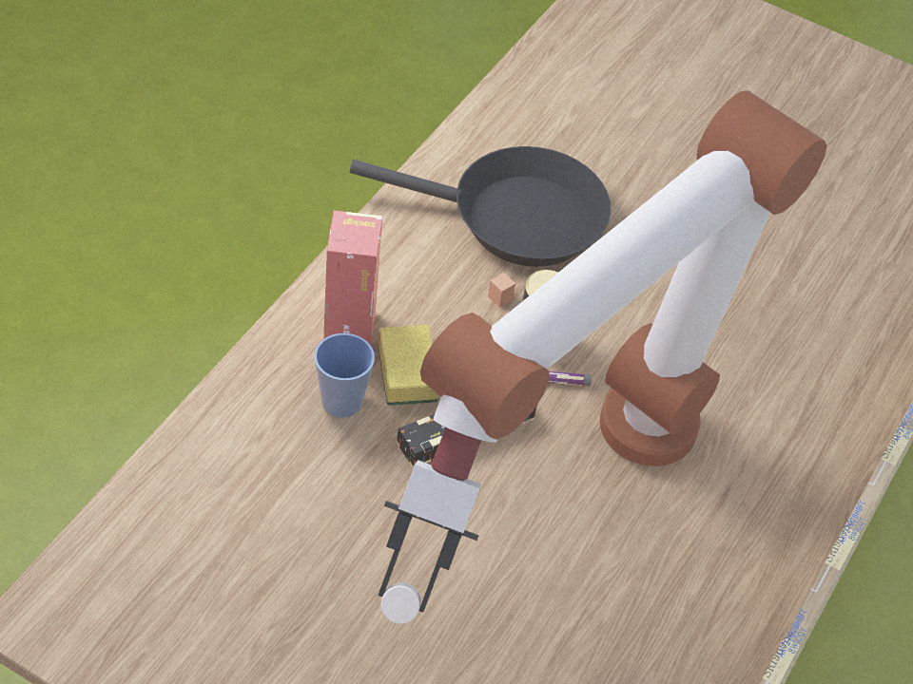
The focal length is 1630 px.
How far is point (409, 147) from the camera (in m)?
3.821
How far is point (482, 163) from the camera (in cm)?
256.6
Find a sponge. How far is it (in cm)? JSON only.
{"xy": [404, 364], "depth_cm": 229.5}
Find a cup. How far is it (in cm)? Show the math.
Pixel: (343, 372)
Edge pixels: (344, 333), (344, 417)
Size in the image = 417 − 333 = 84 px
Physical size ≈ 11.7 cm
Depth = focal length × physical size / size in the image = 1630 × 11.7 / 84 = 227.0 cm
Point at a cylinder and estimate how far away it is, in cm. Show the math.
Pixel: (400, 602)
Edge pixels: (391, 621), (410, 585)
Size in the image = √((410 − 391)² + (621 − 585)²) = 41 px
Physical size ≈ 5.0 cm
Depth = focal length × physical size / size in the image = 1630 × 5.0 / 41 = 198.8 cm
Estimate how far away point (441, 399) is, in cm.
194.8
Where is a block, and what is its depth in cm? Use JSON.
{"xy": [501, 290], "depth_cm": 240.4}
